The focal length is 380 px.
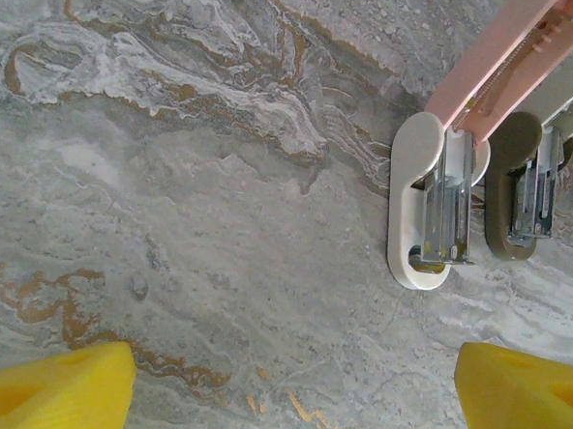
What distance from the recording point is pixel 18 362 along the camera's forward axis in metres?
0.094

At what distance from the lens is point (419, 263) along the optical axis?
144 mm

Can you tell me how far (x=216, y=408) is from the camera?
0.114m

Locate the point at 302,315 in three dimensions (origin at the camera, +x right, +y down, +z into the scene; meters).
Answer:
(0.005, 0.035, 0.130)

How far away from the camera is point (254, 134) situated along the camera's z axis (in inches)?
5.14

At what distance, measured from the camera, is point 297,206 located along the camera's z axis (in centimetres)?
13.4

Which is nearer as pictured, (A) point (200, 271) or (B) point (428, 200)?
(A) point (200, 271)

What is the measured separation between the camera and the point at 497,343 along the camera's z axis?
0.169 meters

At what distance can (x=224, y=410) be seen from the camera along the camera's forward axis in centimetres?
11.4

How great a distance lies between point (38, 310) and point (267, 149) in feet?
0.271

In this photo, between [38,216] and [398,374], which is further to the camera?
[398,374]

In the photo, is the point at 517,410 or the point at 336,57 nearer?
the point at 517,410

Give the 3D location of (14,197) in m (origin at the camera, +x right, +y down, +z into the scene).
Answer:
(-0.071, -0.004, 0.099)

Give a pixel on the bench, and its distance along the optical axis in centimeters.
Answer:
[168, 231], 11.4 centimeters

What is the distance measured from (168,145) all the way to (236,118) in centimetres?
2.5

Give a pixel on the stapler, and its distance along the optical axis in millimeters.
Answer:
(430,212), 141 millimeters

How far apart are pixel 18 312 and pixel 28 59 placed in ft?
0.224

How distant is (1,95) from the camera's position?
0.101 metres

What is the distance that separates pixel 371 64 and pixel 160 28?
8.4 centimetres
